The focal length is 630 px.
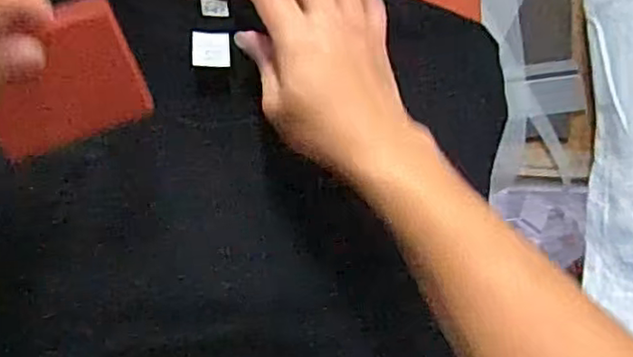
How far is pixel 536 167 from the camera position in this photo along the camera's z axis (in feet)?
2.10

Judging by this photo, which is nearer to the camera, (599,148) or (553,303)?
(553,303)

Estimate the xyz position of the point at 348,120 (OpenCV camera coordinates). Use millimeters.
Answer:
(18, -34, 386)

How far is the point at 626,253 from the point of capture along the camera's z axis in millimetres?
586

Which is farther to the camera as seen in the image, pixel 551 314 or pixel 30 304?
pixel 30 304

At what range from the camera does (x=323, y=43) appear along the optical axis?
1.258 feet

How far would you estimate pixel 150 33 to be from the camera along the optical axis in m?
0.45

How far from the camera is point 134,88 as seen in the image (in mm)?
364

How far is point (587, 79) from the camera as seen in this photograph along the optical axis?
64.9cm

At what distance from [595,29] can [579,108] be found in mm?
81

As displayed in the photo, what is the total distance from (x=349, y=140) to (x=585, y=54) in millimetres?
365

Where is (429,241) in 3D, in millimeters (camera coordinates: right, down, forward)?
(64, 36, 375)

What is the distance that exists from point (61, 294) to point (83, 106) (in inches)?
6.30

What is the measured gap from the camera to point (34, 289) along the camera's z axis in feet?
1.42

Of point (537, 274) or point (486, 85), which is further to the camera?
point (486, 85)

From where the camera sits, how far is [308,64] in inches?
15.17

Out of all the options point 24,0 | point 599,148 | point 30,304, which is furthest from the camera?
point 599,148

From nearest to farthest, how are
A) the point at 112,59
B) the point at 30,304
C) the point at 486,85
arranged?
1. the point at 112,59
2. the point at 30,304
3. the point at 486,85

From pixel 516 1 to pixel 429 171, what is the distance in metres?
0.33

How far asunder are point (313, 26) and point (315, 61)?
0.072 feet

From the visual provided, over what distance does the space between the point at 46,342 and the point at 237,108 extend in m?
0.22

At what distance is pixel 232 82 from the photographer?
469 millimetres

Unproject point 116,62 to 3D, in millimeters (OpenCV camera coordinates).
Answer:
(-113, -65, 347)
